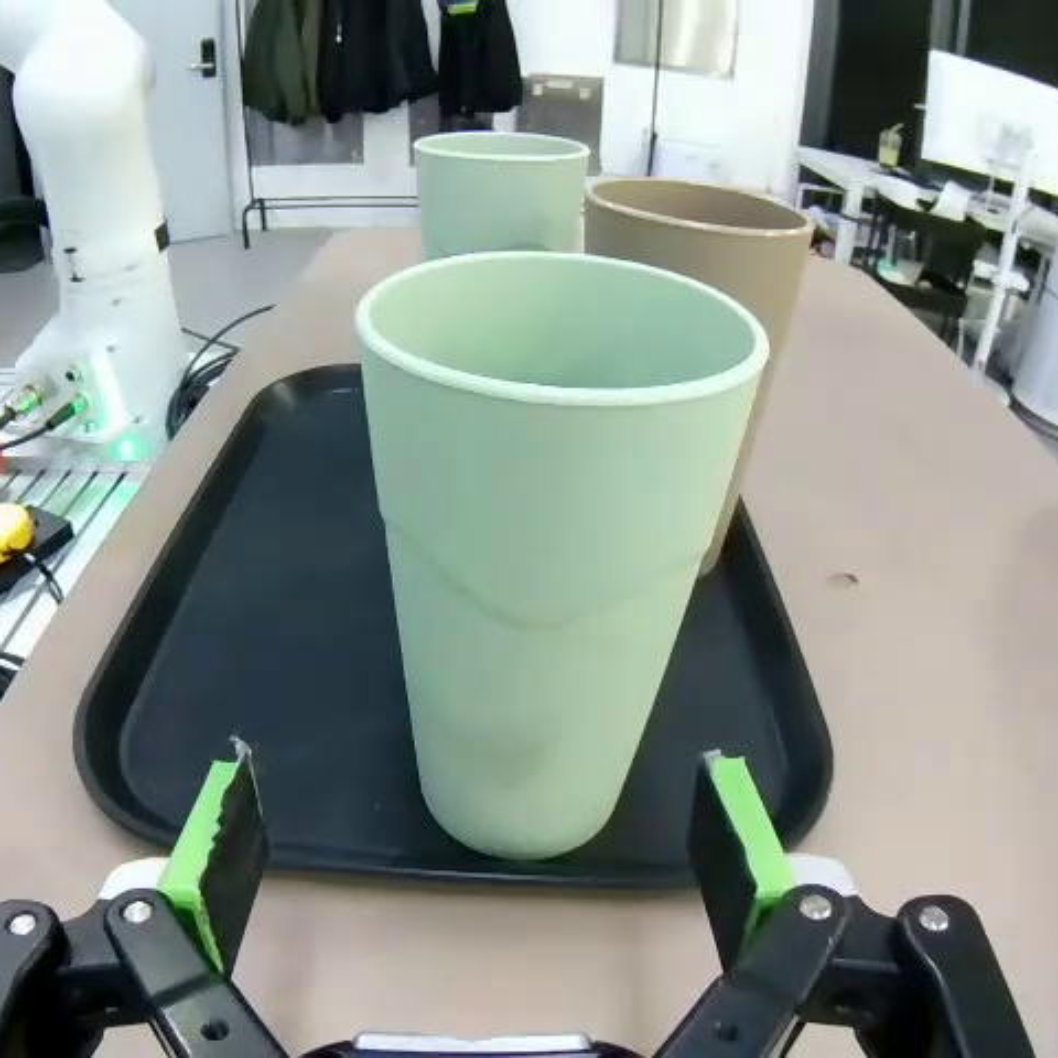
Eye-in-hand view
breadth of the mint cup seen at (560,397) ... 7.2 cm
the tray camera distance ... 31.2 cm
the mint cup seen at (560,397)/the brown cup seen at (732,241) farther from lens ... The brown cup
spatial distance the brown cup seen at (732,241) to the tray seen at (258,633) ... 22.9 cm
